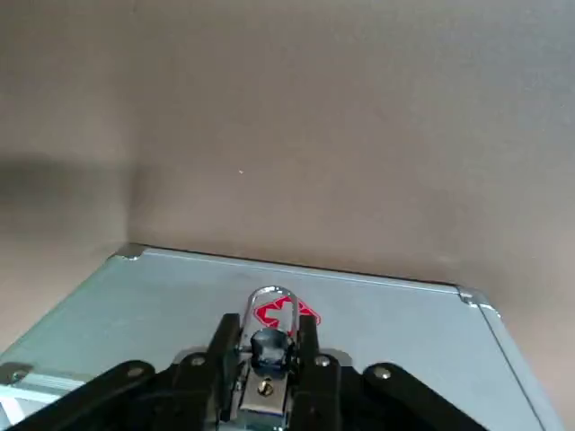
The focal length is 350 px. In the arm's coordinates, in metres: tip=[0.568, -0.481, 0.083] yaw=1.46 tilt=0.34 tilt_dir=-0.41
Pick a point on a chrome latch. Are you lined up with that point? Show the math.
Chrome latch: at (265, 388)
Going straight down, the gripper lands at: (270, 333)
Error right in the image ≈ 0.004 m
Error up in the image ≈ 0.004 m
Image right, in the arm's axes = (cos(yaw), sin(yaw)) = (cos(1.46), sin(1.46)) = (0.111, 0.994)
Image up, in the arm's axes = (-sin(yaw), cos(yaw)) = (-0.994, 0.111)
Move = error right · image right + error up · image up = 0.004 · (0.111, 0.994) + 0.004 · (-0.994, 0.111) = (-0.004, 0.004) m
New position = tip + move = (0.568, -0.481) + (-0.004, 0.004) = (0.564, -0.477) m
Distance to move = √((-0.004)² + 0.004²) = 0.006 m
Lined up (within 0.02 m)? 0.006 < 0.02, so yes
